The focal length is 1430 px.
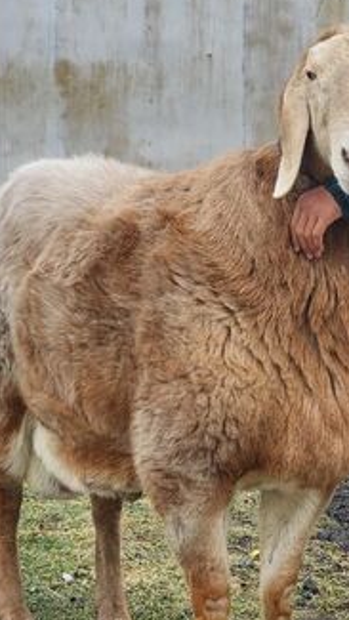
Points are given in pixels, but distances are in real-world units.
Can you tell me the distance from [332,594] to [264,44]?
11358 millimetres

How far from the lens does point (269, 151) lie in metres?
4.07

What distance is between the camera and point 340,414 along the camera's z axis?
395 centimetres

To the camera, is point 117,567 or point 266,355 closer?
point 266,355

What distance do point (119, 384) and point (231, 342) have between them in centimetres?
45

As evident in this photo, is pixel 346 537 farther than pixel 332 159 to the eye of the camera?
Yes

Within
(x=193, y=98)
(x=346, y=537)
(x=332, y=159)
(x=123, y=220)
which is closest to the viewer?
(x=332, y=159)

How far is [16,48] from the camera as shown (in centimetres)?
1656

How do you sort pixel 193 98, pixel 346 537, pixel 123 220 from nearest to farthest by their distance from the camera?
pixel 123 220 → pixel 346 537 → pixel 193 98

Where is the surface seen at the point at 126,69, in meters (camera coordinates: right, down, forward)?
(-0.54, -2.73, 16.39)

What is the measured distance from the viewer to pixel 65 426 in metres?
4.50

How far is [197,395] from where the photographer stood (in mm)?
3931

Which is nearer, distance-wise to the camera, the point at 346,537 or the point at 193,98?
the point at 346,537

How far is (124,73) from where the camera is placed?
16.4 m

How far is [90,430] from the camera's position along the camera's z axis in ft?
14.4

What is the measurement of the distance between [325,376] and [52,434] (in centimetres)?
107

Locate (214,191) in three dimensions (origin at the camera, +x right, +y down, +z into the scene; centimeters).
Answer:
(12, -34, 411)

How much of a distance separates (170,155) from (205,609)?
41.2 ft

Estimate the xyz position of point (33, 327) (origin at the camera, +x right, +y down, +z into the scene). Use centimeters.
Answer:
(-44, 5, 452)

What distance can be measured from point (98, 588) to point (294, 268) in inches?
63.6

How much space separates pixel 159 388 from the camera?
4019 mm

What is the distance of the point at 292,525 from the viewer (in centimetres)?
414

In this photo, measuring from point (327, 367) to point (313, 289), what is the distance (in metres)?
0.22
